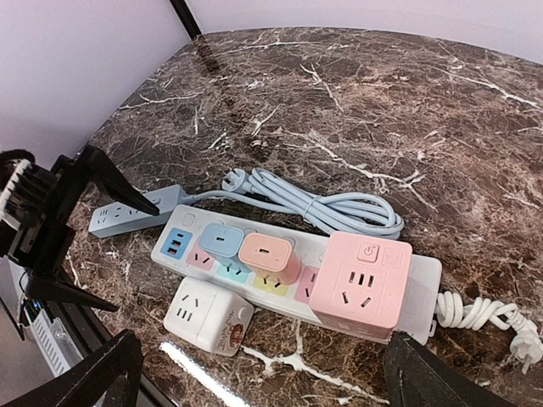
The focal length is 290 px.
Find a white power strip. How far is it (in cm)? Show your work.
Location: (183, 258)
Opposite edges: (249, 301), (273, 226)
Span in pixels = sqrt((273 - 249)^2 + (301 - 226)^2) = 79 px
Physical span ≈ 7.8 cm
Depth = focal length * physical span / span in pixels = 290 * 7.8 / 79 = 28.6 cm
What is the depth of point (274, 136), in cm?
40.5
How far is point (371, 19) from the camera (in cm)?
50.9
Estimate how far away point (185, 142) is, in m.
0.469
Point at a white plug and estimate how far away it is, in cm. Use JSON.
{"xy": [208, 315], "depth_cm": 22.8}
